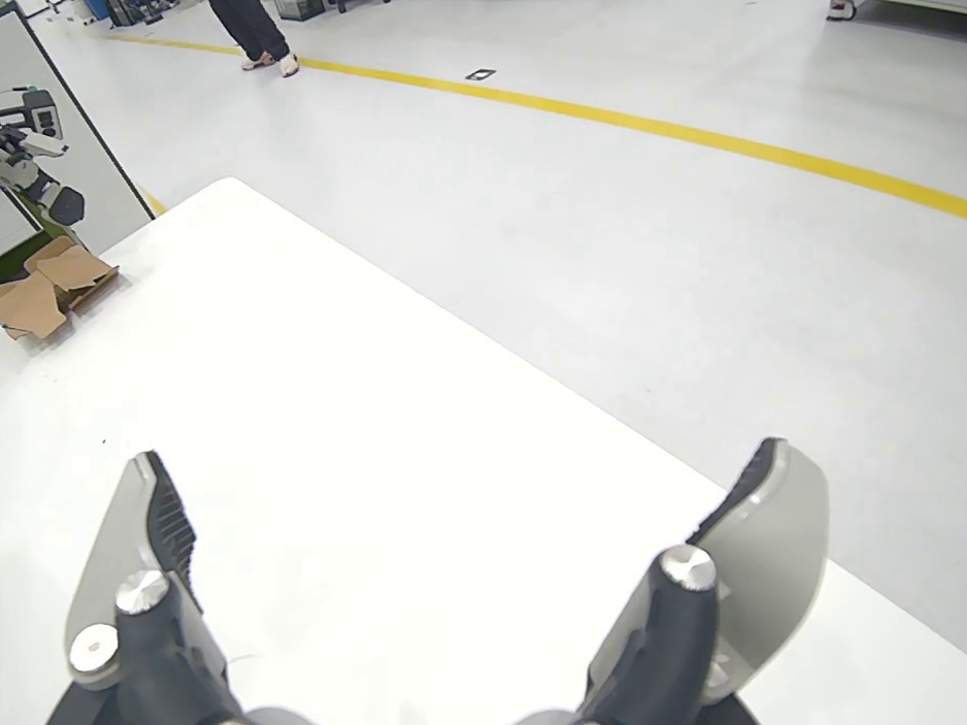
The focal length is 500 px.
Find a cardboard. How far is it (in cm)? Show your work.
Location: (64, 276)
Edges: (1, 325), (91, 253)
Size in pixels = √((91 - 1)² + (325 - 253)²) = 115 px
Real size ≈ 13.8 cm
Depth = focal length × real size / size in pixels = 500 × 13.8 / 115 = 60.0 cm
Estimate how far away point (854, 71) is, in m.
1.79
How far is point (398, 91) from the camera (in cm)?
237.6
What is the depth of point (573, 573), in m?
0.30
